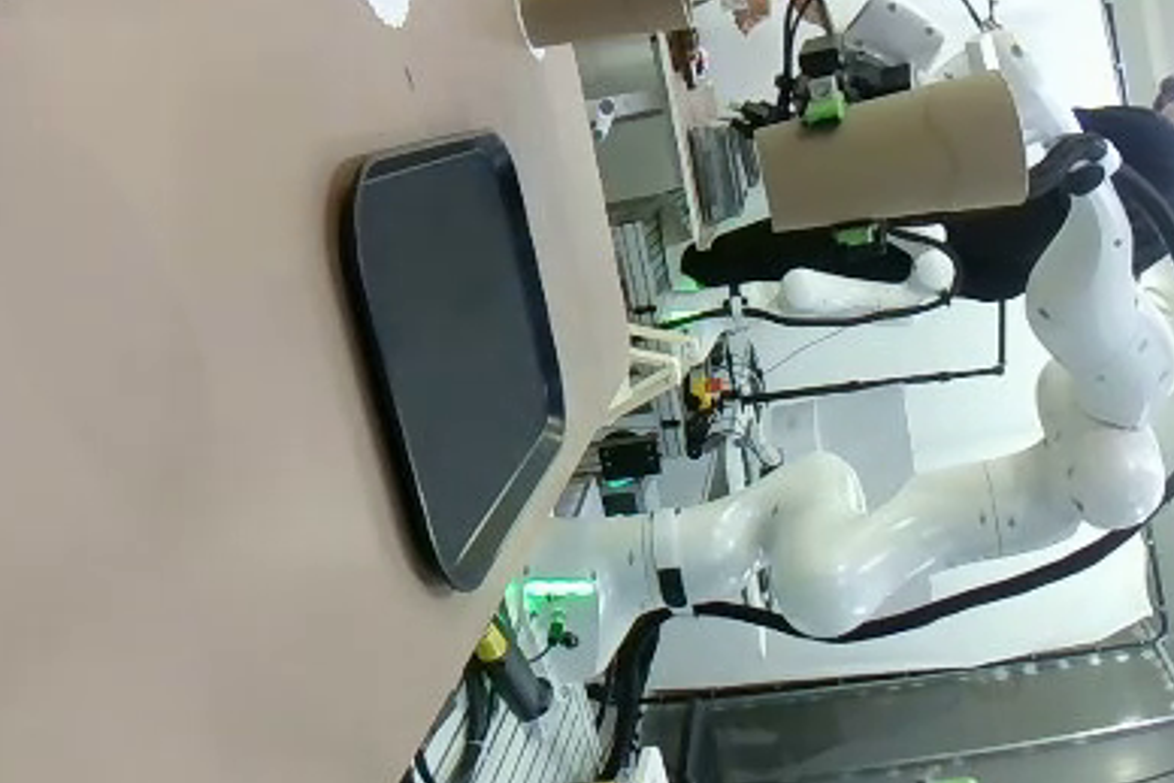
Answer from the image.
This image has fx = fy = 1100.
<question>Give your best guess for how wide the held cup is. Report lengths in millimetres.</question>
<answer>The held cup: about 77 millimeters.</answer>
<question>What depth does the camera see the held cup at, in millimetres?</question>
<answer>638 millimeters, roughly.</answer>
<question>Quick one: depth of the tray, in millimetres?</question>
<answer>742 millimeters.</answer>
